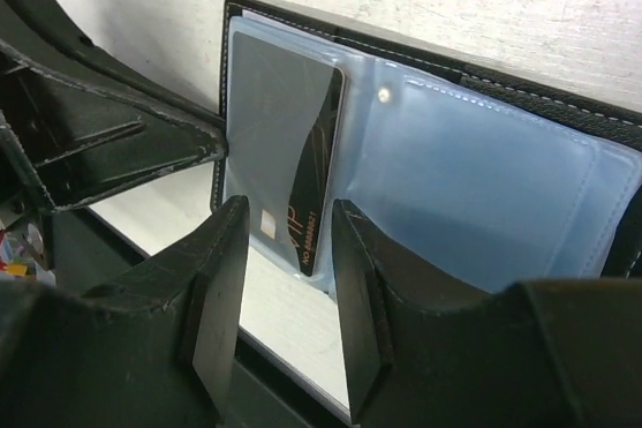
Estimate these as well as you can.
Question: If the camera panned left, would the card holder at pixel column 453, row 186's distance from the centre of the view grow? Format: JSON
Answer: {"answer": "yes"}

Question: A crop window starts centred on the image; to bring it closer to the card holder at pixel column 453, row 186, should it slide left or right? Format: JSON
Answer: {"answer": "right"}

